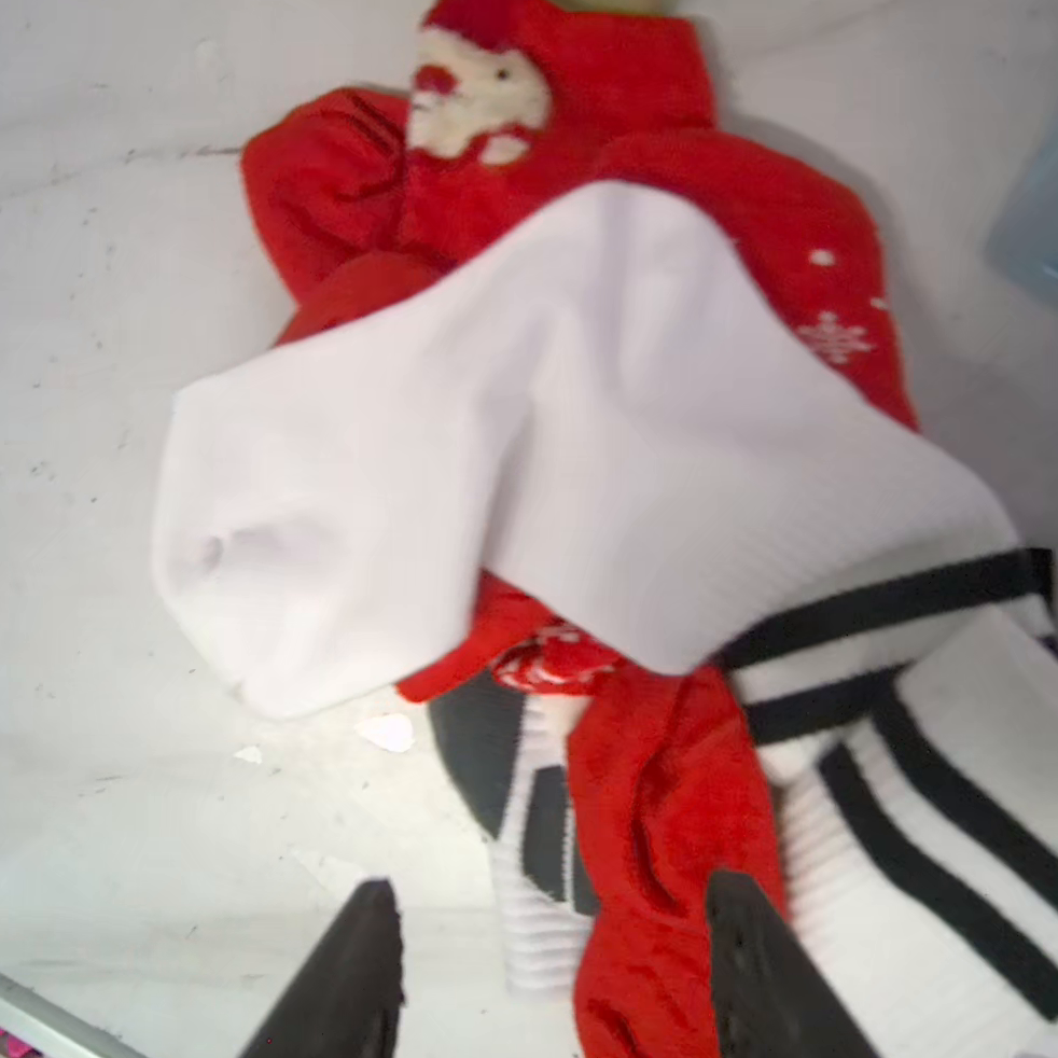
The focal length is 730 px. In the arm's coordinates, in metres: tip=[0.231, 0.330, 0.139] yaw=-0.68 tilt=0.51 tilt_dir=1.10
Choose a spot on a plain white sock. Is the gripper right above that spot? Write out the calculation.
Plain white sock: at (533, 433)
Going straight down, the gripper lands at: (592, 738)
Offset right in the image ~ -0.012 m
Offset up in the image ~ 0.067 m
Image right, in the arm's axes = (cos(yaw), sin(yaw)) = (cos(-0.68), sin(-0.68)) = (0.778, -0.629)
Image up, in the arm's axes = (-sin(yaw), cos(yaw)) = (0.629, 0.778)
Move = offset right * image right + offset up * image up = -0.012 * (0.778, -0.629) + 0.067 * (0.629, 0.778) = (0.033, 0.060) m
New position = tip + move = (0.231, 0.330) + (0.033, 0.060) = (0.264, 0.390) m
Distance to move = sqrt(0.033**2 + 0.060**2) = 0.068 m
Lined up (within 0.02 m)? 0.068 >= 0.02, so no
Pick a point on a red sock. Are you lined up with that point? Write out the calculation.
Red sock: at (646, 802)
Going straight down, the gripper lands at: (592, 738)
Offset right in the image ~ 0.014 m
Offset up in the image ~ -0.014 m
Image right, in the arm's axes = (cos(yaw), sin(yaw)) = (cos(-0.68), sin(-0.68)) = (0.778, -0.629)
Image up, in the arm's axes = (-sin(yaw), cos(yaw)) = (0.629, 0.778)
Move = offset right * image right + offset up * image up = 0.014 * (0.778, -0.629) + (-0.014) * (0.629, 0.778) = (0.002, -0.020) m
New position = tip + move = (0.231, 0.330) + (0.002, -0.020) = (0.233, 0.310) m
Distance to move = sqrt(0.002**2 + (-0.020)**2) = 0.02010 m
Lined up (within 0.02 m)? 0.02010 >= 0.02, so no
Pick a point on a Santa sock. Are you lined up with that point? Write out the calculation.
Santa sock: at (476, 96)
Going straight down, the gripper lands at: (592, 738)
Offset right in the image ~ -0.033 m
Offset up in the image ~ 0.156 m
Image right, in the arm's axes = (cos(yaw), sin(yaw)) = (cos(-0.68), sin(-0.68)) = (0.778, -0.629)
Image up, in the arm's axes = (-sin(yaw), cos(yaw)) = (0.629, 0.778)
Move = offset right * image right + offset up * image up = -0.033 * (0.778, -0.629) + 0.156 * (0.629, 0.778) = (0.072, 0.142) m
New position = tip + move = (0.231, 0.330) + (0.072, 0.142) = (0.303, 0.472) m
Distance to move = sqrt(0.072**2 + 0.142**2) = 0.159 m
Lined up (within 0.02 m)? 0.159 >= 0.02, so no
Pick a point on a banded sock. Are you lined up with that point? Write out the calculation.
Banded sock: at (979, 834)
Going straight down, the gripper lands at: (592, 738)
Offset right in the image ~ 0.081 m
Offset up in the image ~ -0.010 m
Image right, in the arm's axes = (cos(yaw), sin(yaw)) = (cos(-0.68), sin(-0.68)) = (0.778, -0.629)
Image up, in the arm's axes = (-sin(yaw), cos(yaw)) = (0.629, 0.778)
Move = offset right * image right + offset up * image up = 0.081 * (0.778, -0.629) + (-0.010) * (0.629, 0.778) = (0.057, -0.059) m
New position = tip + move = (0.231, 0.330) + (0.057, -0.059) = (0.288, 0.271) m
Distance to move = sqrt(0.057**2 + (-0.059)**2) = 0.082 m
Lined up (within 0.02 m)? 0.082 >= 0.02, so no
